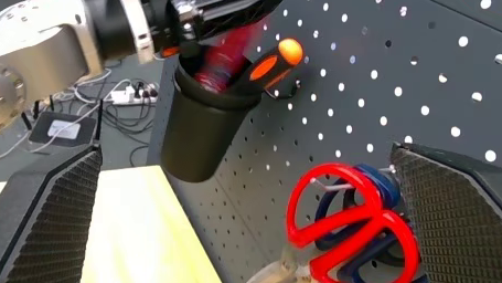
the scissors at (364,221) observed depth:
26.6 centimeters
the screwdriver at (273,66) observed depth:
34.6 centimeters
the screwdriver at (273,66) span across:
2.5 centimeters
